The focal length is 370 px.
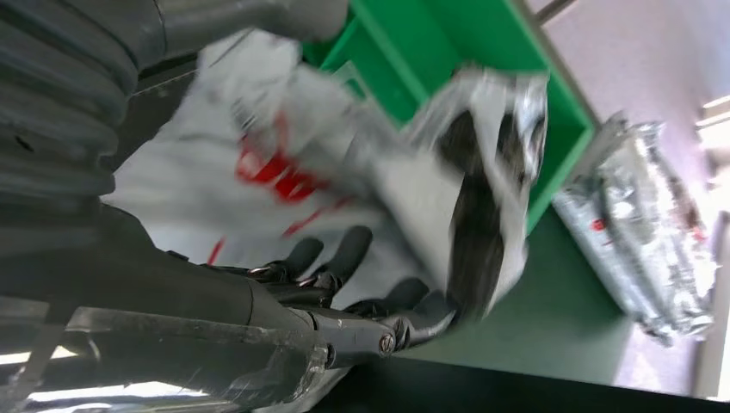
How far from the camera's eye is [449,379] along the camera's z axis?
8.97 inches

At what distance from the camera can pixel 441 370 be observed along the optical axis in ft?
0.79

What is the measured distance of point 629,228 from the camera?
58.4 centimetres

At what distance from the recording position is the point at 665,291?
591mm

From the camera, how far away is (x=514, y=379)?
0.637 ft

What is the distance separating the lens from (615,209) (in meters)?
0.59

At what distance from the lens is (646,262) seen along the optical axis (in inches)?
22.95
